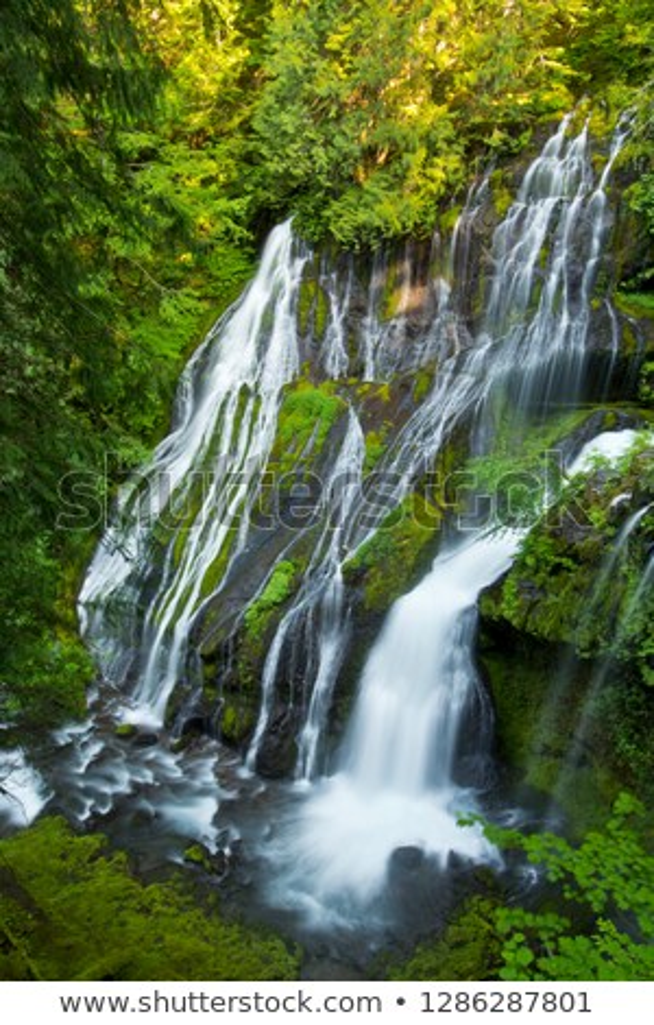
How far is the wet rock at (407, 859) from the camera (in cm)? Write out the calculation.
Endpoints: (390, 858), (424, 858)
Real size ≈ 30.4 cm
Size in pixels = 424 - 390 = 34 px
Focal length ≈ 710 px
Depth = focal length * real size / size in pixels = 710 * 30.4 / 34 = 634.8 cm
